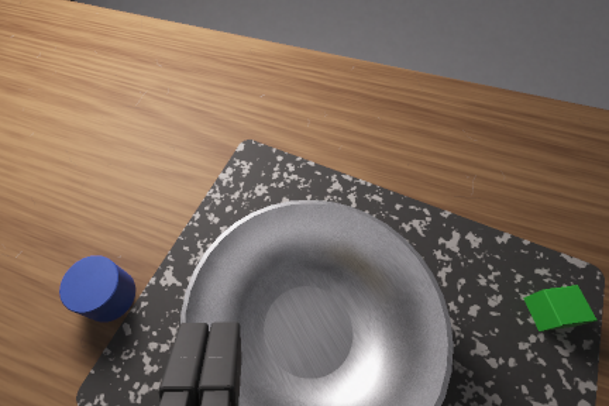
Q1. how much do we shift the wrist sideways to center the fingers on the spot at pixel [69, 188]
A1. Just about 16.9 centimeters to the left.

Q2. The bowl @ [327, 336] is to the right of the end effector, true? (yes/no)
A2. yes

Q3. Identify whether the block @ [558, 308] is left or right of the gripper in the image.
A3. I'm going with right.

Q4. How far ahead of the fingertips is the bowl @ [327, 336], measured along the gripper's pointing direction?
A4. About 10.6 centimeters.

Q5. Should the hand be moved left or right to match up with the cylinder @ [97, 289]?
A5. Left, as far as I can tell.

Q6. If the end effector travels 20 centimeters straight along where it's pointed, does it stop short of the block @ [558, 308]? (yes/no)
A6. no

